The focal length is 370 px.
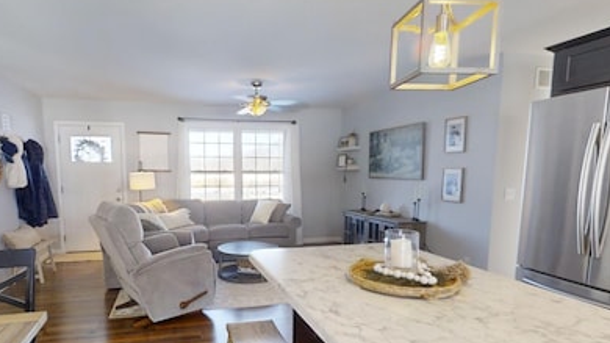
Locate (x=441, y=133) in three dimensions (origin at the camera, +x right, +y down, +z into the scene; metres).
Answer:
(1.50, -0.39, 4.53)

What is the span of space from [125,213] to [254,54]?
6.05 ft

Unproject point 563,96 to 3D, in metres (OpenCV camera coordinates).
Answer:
(1.56, -0.44, 2.60)

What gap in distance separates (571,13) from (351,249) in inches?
89.2

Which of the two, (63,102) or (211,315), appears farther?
(63,102)

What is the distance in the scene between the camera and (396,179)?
5299mm

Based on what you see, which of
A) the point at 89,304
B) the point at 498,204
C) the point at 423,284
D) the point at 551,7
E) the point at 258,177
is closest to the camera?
the point at 423,284

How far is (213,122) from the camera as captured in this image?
6040 mm

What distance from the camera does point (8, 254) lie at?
150cm

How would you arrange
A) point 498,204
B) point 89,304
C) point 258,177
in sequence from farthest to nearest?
1. point 258,177
2. point 498,204
3. point 89,304

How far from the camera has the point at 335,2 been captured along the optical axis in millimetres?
2540

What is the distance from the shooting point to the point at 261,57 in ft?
11.7

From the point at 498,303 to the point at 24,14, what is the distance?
3.19 m

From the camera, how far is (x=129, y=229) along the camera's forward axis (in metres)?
2.80

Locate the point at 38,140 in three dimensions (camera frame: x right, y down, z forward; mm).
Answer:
(-3927, -460, 4930)

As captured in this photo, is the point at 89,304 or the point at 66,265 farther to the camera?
the point at 66,265

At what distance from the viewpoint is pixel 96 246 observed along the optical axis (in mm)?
5356

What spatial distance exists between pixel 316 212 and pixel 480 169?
325 cm

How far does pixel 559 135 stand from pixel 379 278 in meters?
1.86

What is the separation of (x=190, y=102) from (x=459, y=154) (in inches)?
152

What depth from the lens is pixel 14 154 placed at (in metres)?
3.62

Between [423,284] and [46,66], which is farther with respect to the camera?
[46,66]

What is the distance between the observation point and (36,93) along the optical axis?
4772 mm
